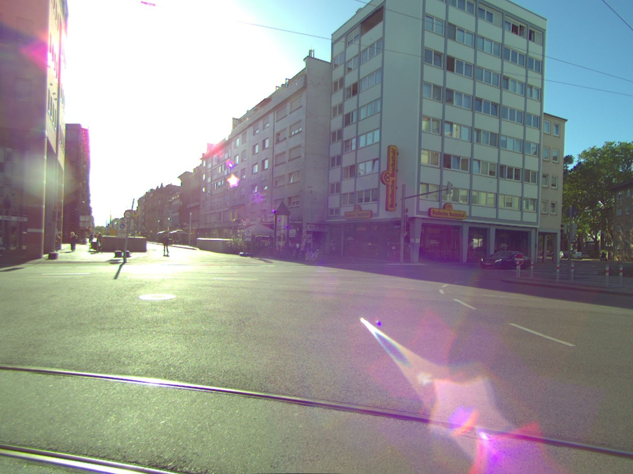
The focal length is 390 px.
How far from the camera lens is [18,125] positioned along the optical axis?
832 inches

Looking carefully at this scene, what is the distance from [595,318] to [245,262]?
17.8 meters

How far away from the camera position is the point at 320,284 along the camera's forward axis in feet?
39.4

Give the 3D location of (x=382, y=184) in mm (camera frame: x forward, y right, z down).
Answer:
(36928, 6180, -4745)

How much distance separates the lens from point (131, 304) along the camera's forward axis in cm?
757

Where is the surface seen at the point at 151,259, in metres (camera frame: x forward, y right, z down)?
(21.25, -9.15, 1.21)

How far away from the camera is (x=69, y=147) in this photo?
67362 millimetres

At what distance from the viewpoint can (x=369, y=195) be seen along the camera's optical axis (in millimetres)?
38792

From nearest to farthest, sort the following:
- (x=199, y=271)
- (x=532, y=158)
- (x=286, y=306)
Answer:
(x=286, y=306) < (x=199, y=271) < (x=532, y=158)

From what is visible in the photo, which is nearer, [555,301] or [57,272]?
[555,301]

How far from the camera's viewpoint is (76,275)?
1180 cm

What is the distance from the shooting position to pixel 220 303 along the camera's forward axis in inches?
318

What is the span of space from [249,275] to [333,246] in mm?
30712

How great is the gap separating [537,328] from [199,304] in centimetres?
653

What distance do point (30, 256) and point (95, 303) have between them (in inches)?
601

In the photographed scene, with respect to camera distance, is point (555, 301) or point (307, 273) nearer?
point (555, 301)

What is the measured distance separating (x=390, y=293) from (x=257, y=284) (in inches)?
144

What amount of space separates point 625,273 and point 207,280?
2671cm

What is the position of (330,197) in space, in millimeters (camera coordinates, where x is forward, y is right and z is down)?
(44719, 1637, -4363)

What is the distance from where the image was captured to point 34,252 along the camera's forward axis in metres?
21.1

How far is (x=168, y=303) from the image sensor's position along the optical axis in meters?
7.71

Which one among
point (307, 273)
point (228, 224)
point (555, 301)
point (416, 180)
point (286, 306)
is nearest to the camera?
point (286, 306)

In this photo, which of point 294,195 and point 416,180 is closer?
point 416,180
